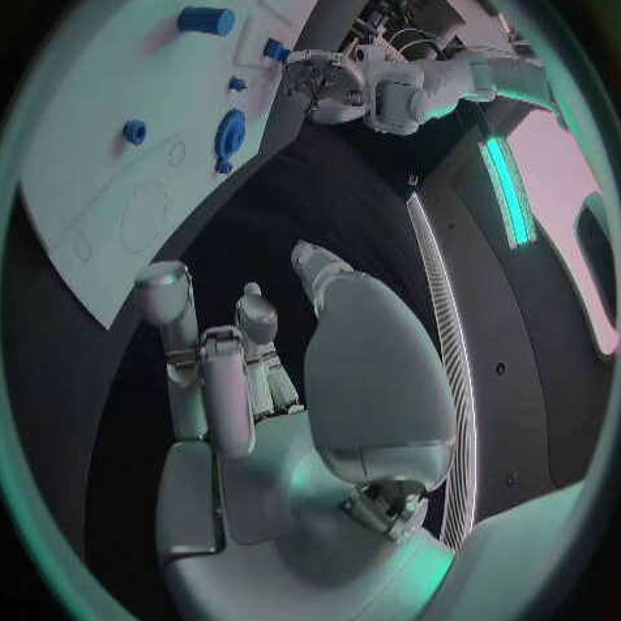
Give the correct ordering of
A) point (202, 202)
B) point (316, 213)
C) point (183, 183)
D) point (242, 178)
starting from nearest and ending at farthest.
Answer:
point (183, 183) → point (202, 202) → point (242, 178) → point (316, 213)

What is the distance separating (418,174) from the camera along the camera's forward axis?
234.2 cm

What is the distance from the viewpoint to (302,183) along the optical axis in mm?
1091

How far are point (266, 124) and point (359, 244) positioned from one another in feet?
3.25

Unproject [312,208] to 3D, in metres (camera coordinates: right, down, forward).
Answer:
(0.014, -0.522, 1.049)

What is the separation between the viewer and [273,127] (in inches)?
13.54

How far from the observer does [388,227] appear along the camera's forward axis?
5.339 ft

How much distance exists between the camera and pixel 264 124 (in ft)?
0.93

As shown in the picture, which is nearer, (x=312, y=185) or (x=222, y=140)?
(x=222, y=140)

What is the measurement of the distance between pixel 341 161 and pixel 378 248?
981mm

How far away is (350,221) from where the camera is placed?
4.065ft

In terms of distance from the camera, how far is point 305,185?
3.620 ft

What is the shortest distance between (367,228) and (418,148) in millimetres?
2052

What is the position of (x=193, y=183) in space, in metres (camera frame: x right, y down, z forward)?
(-0.155, -0.137, 0.180)

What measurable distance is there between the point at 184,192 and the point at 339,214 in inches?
46.21

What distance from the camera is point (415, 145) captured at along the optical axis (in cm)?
199.6

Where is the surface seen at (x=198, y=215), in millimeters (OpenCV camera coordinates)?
(-198, -135, 258)

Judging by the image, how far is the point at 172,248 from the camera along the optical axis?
21.8cm

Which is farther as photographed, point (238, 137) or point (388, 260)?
point (388, 260)

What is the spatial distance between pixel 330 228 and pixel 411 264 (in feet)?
3.58

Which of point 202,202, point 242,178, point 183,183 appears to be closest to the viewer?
point 183,183

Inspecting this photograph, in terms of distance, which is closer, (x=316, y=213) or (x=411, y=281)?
(x=316, y=213)

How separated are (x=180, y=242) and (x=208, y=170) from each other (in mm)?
105
